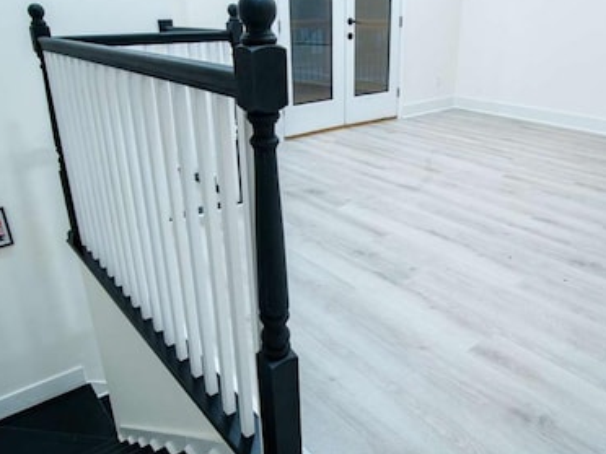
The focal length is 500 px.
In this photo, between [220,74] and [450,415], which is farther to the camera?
[450,415]

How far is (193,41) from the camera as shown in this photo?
8.42ft

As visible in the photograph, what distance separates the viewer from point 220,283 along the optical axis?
1298mm

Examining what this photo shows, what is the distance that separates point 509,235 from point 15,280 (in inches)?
116

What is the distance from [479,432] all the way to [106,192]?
1543 mm

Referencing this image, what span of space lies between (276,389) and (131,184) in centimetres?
83

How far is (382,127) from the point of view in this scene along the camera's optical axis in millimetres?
5239

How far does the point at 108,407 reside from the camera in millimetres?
3551

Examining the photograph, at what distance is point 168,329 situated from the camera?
5.59ft

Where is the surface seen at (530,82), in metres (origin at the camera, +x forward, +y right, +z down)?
(5.20, 2.46, -1.57)

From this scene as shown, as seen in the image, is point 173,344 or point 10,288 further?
point 10,288

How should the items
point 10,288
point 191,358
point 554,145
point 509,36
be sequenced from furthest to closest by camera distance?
point 509,36, point 554,145, point 10,288, point 191,358

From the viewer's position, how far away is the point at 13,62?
2.74m

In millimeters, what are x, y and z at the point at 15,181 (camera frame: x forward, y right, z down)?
(2939, -1647, -266)

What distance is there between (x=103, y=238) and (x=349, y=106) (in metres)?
3.57

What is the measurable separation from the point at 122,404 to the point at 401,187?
7.31 ft

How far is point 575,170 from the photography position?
3.80m

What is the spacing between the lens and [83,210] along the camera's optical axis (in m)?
2.38

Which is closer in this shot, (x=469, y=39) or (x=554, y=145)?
(x=554, y=145)

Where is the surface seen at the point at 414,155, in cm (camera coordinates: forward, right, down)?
(427, 98, -63)

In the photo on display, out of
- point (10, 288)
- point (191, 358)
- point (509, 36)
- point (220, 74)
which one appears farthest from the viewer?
point (509, 36)

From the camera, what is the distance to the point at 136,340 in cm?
202

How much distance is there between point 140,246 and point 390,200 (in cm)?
198
